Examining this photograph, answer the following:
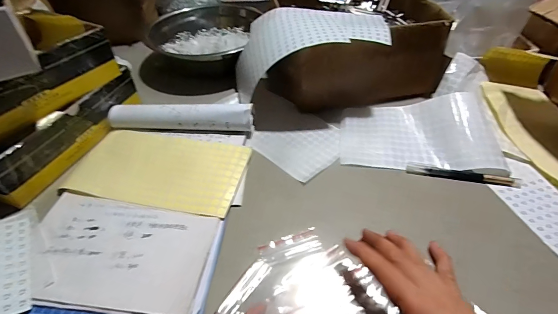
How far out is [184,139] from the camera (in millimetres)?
484

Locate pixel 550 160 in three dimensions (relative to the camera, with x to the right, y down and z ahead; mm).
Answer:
(360, 4, 433)

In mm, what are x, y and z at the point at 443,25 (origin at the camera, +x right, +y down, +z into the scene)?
(251, -201, 498)

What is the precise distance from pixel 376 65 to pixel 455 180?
0.223 m

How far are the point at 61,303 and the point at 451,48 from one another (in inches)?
26.48

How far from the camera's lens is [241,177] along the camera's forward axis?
0.434 meters

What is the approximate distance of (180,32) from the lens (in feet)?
2.339

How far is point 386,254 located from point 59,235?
1.172ft

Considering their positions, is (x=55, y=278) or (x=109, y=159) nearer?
(x=55, y=278)

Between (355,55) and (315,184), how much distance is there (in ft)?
0.741

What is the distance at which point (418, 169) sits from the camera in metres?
0.438

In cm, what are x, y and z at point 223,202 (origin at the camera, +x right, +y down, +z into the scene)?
(-6.8, 5.6, 39.8)

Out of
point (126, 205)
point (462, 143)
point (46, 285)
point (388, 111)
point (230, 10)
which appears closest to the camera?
point (46, 285)

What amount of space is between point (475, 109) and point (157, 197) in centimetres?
46.0

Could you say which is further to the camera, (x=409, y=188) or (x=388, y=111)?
(x=388, y=111)

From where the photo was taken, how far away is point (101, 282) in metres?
0.329

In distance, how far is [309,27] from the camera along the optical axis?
47.9cm

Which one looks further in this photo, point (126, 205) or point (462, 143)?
point (462, 143)

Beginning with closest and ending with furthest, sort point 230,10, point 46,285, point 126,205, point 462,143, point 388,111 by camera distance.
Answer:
point 46,285 < point 126,205 < point 462,143 < point 388,111 < point 230,10

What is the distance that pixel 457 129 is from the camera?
18.09 inches

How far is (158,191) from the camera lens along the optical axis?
41.5 centimetres

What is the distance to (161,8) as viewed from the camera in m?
0.837

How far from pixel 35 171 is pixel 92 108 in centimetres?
11.3
